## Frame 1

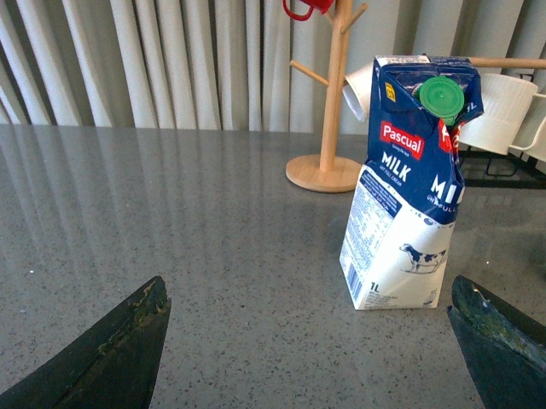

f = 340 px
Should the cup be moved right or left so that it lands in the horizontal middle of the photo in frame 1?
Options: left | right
left
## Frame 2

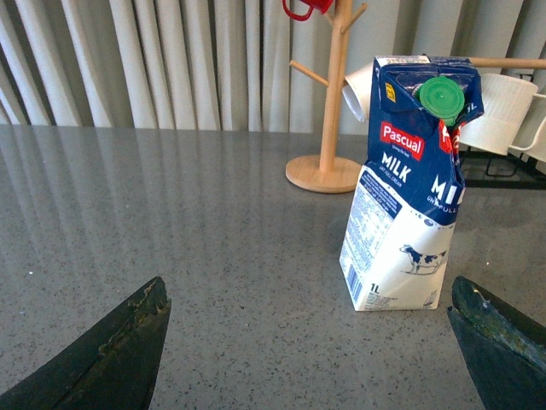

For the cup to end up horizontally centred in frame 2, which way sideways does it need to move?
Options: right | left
left
